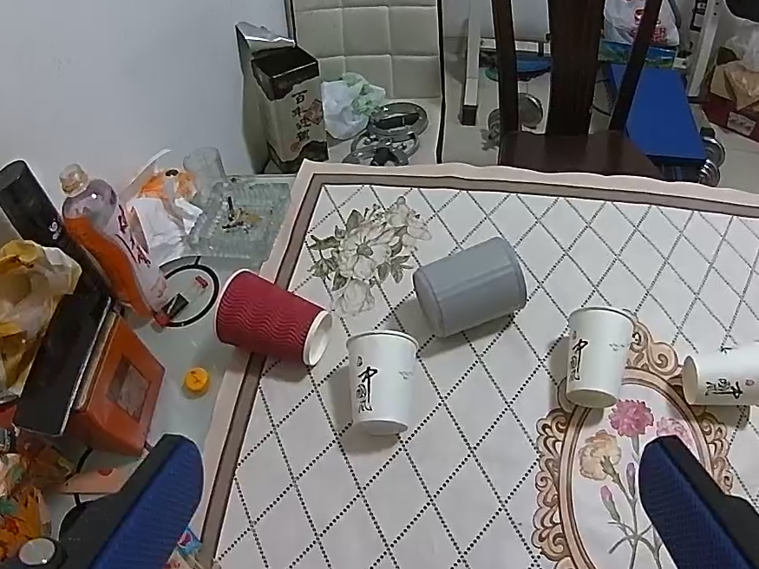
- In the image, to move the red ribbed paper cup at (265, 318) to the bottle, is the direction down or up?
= up
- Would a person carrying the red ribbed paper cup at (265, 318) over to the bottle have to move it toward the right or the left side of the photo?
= left
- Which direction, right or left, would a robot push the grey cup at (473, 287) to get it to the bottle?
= left
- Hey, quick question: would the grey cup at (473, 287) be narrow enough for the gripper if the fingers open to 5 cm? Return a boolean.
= false
